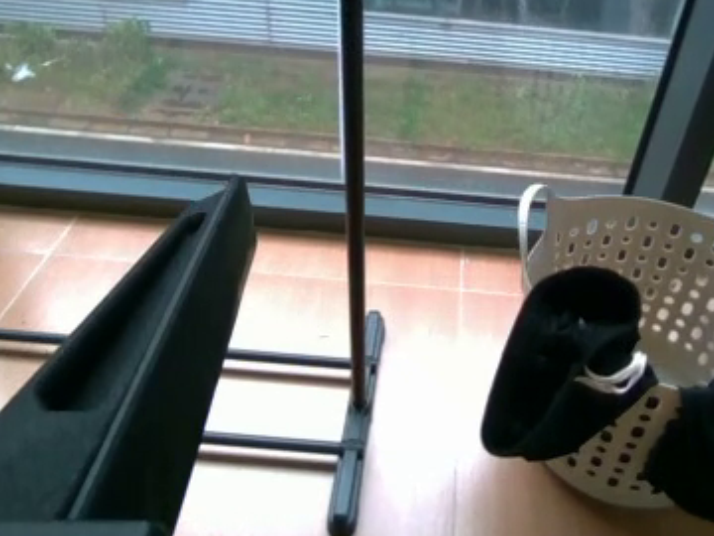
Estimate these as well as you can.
Q1. I'm trying to figure out if point x=469, y=493 or point x=594, y=94 is closer to the camera. Which?
A1. Point x=469, y=493.

Q2. Judging from the image, how far is point x=304, y=26 from point x=326, y=525 (cm)?
A2. 84 centimeters.

Q3. So which is further, point x=588, y=0 or point x=8, y=199?
A3. Point x=8, y=199.

Q4. what is distance of point x=304, y=26 to the camera
I need it in cm.
A4. 117 centimeters.

Q5. How much more distant from the viewpoint is point x=215, y=38 than point x=326, y=525 (cm)?
A5. 28 centimeters.

